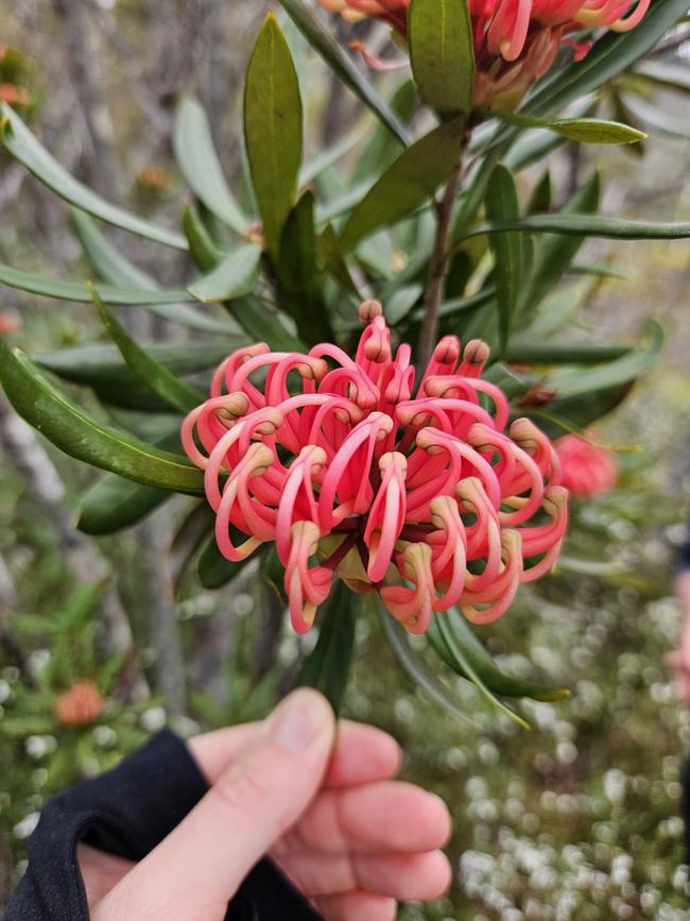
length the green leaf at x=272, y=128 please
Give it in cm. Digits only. 5.7
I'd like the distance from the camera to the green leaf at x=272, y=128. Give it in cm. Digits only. 19.6
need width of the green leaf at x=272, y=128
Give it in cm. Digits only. 1.3
